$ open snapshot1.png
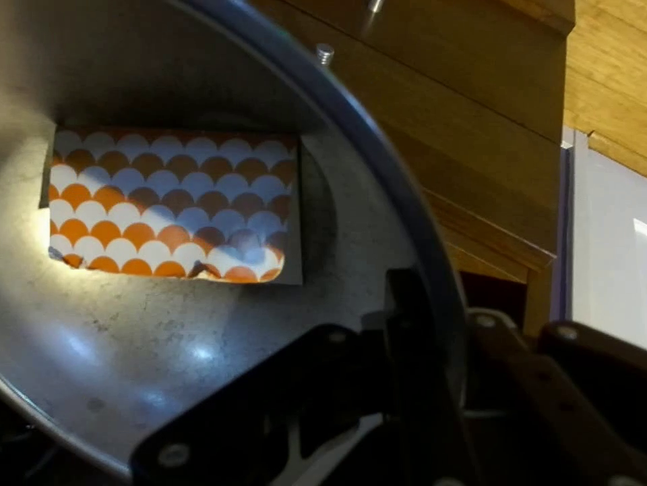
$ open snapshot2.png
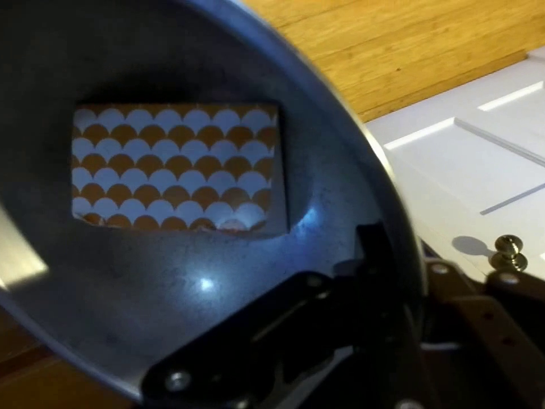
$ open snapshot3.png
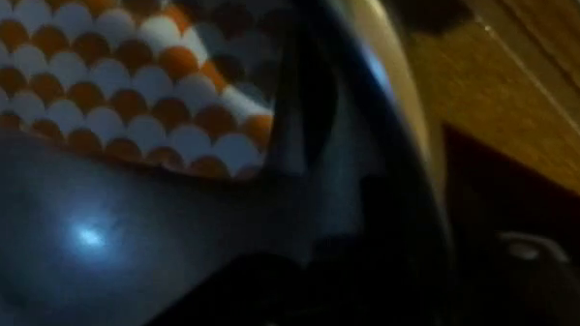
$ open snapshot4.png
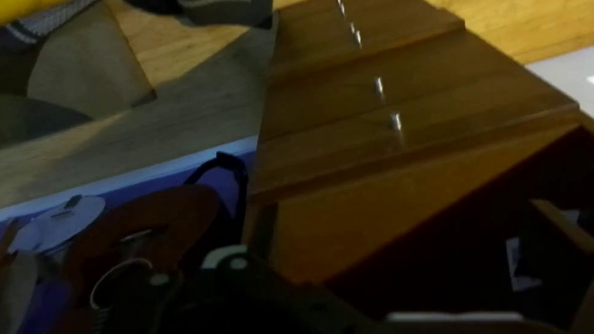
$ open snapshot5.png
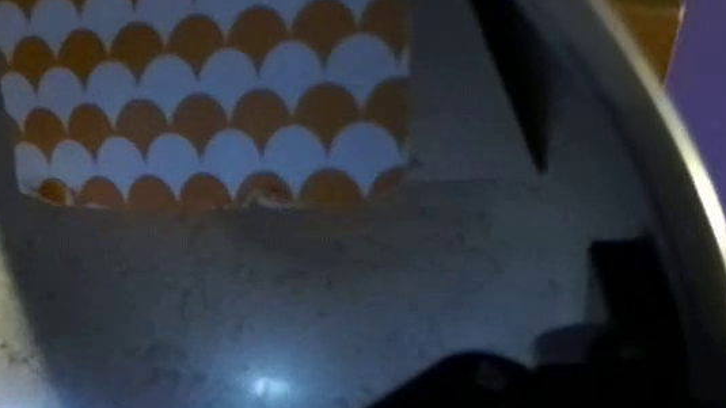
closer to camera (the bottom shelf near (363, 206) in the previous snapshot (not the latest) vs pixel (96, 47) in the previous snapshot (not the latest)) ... The bottom shelf near (363, 206) in the previous snapshot (not the latest)
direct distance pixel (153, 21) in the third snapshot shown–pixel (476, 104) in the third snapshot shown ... 0.09 meters
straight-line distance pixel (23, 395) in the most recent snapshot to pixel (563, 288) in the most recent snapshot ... 0.13 meters
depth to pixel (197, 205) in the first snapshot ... 0.17 meters
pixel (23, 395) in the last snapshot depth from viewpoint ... 0.23 meters
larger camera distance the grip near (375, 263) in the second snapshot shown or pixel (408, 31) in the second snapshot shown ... Pixel (408, 31) in the second snapshot shown
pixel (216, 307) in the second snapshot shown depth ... 0.22 meters
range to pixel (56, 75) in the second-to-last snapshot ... 1.52 meters
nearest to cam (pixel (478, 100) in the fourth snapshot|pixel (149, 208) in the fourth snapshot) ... Pixel (478, 100) in the fourth snapshot
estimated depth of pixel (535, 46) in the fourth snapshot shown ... 1.55 meters
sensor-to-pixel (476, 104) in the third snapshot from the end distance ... 0.19 meters
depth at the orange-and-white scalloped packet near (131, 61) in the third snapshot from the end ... 0.17 meters
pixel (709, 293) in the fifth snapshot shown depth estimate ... 0.12 meters
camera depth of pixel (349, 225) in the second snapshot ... 0.17 meters
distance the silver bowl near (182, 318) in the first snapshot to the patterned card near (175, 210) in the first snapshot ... 0.05 meters
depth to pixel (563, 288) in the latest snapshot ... 0.17 meters
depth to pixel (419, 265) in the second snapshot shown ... 0.12 meters
